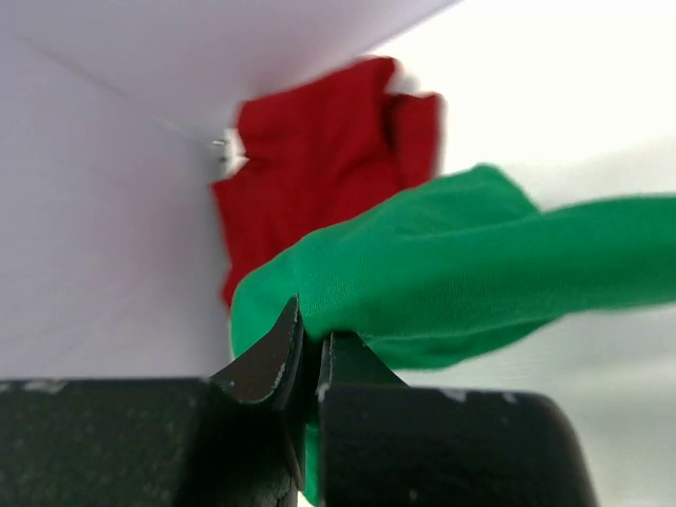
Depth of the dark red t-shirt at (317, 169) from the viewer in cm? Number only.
44.0
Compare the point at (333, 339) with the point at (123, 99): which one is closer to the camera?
point at (333, 339)
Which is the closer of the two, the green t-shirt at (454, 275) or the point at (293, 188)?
green t-shirt at (454, 275)
